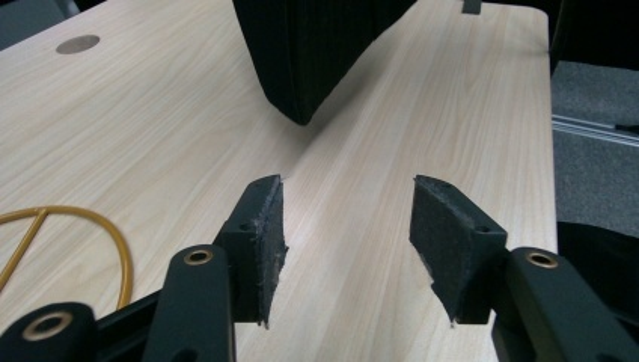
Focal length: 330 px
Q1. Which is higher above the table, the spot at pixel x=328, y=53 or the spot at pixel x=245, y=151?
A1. The spot at pixel x=328, y=53 is higher.

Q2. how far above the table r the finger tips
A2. The tips are 8.4 centimetres up.

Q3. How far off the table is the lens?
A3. It's 17.5 centimetres up.

